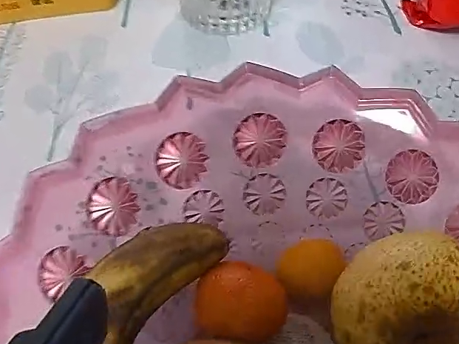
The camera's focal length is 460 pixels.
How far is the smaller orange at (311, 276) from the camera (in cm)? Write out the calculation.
Actual size ≈ 3.1 cm
Opposite edges: (308, 239), (314, 301)
Size in the image = √((314 − 308)² + (301 − 239)²) = 62 px
Distance from the camera = focal length × actual size ÷ size in the image = 460 × 3.1 ÷ 62 = 23.0 cm
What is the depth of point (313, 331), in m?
0.227
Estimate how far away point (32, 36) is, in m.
0.344
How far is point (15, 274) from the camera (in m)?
0.173
